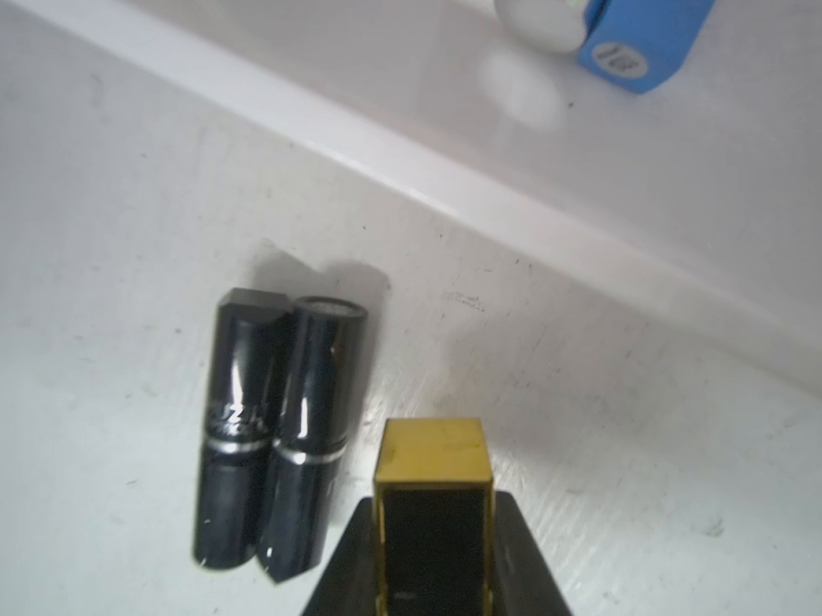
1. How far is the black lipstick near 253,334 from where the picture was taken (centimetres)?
10.6 cm
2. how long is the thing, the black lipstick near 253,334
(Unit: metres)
0.078 m
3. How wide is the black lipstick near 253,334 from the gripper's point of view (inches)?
0.8 in
